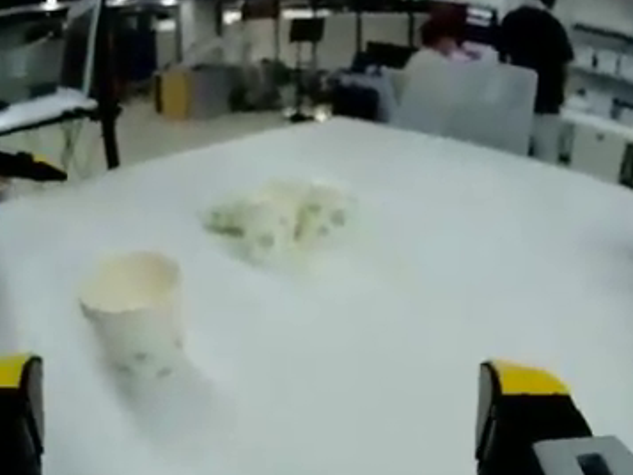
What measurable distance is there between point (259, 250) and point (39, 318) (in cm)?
25.1

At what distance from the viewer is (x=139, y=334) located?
203 mm

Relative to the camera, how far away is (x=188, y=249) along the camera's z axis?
0.443m

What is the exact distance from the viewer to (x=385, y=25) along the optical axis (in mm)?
4821

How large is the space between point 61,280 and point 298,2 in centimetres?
569.5

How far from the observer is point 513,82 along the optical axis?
0.951 metres

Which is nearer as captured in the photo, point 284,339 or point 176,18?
point 284,339

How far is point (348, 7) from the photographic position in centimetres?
479.7

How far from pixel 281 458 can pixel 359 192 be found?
0.492 metres

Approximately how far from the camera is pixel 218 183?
65.6 cm

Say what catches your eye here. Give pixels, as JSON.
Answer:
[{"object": "upright paper cup", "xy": [132, 309]}]

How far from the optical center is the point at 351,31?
493.9cm

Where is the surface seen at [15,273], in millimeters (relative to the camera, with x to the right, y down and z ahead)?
(-358, 55, 346)

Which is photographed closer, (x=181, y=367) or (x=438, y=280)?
(x=181, y=367)

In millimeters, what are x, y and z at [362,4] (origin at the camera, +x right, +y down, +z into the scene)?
(802, -3367, 4733)

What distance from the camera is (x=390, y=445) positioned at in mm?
227

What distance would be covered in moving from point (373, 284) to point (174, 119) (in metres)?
5.358
